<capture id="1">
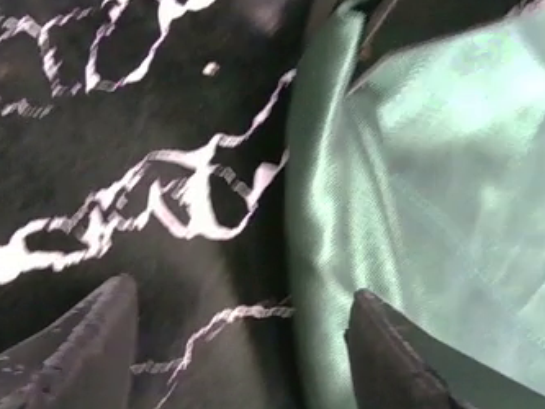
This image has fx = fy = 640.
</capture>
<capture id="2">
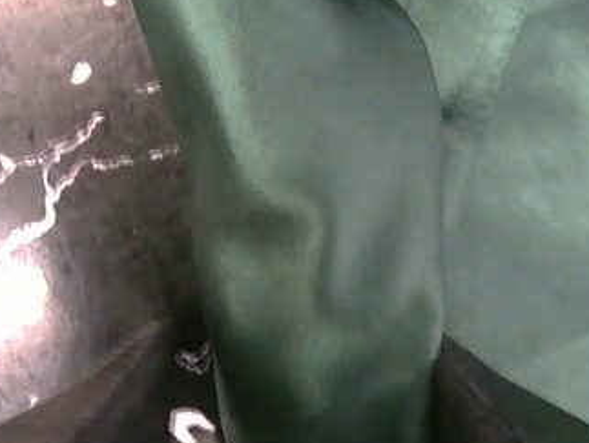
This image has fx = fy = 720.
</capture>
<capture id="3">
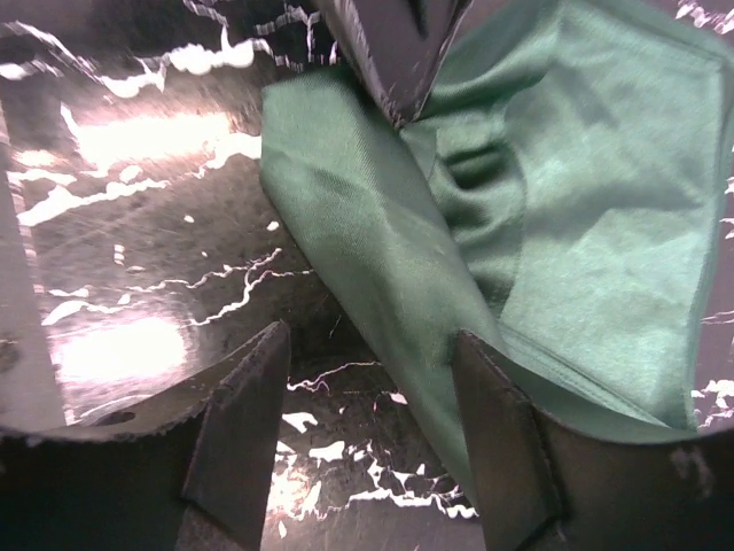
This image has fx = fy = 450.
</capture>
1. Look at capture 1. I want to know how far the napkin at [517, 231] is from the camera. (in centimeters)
24.8 cm.
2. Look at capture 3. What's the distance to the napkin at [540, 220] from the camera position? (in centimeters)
Roughly 20.2 cm from the viewpoint.
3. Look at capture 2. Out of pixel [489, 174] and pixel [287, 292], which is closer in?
Looks like pixel [287, 292].
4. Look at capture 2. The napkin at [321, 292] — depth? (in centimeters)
I'd say 12.0 cm.
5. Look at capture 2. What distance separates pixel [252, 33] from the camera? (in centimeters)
Looks like 11.4 cm.
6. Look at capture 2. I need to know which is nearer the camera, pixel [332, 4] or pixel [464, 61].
Pixel [332, 4] sits closer.
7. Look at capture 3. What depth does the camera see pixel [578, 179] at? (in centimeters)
20.7 cm, roughly.
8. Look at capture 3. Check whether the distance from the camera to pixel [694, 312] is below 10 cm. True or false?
False.
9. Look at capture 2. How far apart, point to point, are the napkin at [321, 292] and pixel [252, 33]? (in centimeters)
About 4.3 cm, straight-line.
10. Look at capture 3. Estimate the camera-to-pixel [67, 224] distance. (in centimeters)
15.2 cm from the camera.
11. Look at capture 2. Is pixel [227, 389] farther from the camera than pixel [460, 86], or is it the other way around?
Pixel [460, 86] is more distant.
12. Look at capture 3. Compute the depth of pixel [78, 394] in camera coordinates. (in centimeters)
I'd estimate 15.6 cm.
